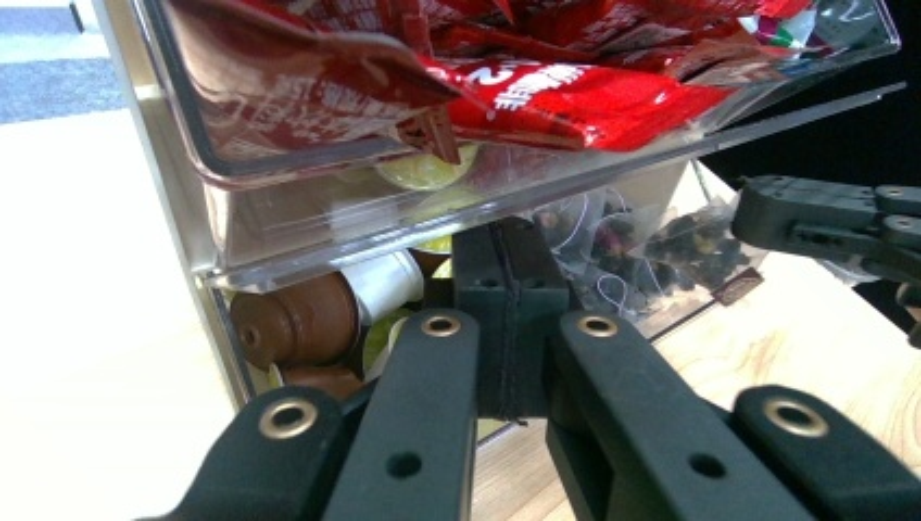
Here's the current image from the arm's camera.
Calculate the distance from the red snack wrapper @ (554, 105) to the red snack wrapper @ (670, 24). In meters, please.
0.041 m
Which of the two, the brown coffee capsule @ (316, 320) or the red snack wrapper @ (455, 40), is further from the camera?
the brown coffee capsule
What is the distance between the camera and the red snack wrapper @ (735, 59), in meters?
0.077 m
